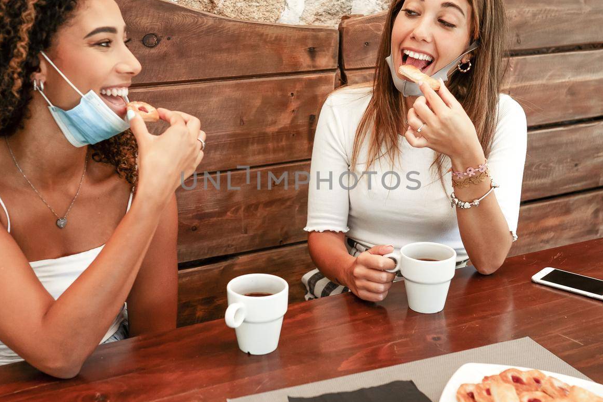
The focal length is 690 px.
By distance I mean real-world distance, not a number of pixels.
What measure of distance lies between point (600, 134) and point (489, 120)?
46.5 inches

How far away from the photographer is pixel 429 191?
1.77 metres

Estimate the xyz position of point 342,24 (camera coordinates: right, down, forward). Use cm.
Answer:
(13, -56, 218)

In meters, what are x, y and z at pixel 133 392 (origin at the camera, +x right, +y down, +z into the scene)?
(-0.26, 0.30, 1.07)

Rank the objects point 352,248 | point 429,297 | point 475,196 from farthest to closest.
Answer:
point 352,248 > point 475,196 > point 429,297

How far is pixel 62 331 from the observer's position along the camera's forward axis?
1.13 metres

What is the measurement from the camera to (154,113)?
4.67ft

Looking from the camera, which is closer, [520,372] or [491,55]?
[520,372]

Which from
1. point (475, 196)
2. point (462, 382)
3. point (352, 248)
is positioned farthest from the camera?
point (352, 248)

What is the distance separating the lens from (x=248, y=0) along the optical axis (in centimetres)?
212

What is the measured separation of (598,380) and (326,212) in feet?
2.71

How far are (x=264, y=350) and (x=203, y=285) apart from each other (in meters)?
1.02

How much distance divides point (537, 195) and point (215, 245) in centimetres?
128

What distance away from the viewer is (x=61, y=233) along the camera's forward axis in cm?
148

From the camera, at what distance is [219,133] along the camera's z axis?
6.80 ft

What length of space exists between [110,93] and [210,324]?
0.50 m

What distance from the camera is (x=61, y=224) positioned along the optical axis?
1.48 m

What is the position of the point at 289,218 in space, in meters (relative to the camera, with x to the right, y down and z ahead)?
(-0.04, 0.06, 2.27)

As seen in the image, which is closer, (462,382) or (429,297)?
(462,382)

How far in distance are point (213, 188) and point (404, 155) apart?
2.05ft

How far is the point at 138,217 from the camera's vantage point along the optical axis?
1220mm

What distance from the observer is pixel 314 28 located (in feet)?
6.96

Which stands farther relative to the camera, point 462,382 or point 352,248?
point 352,248
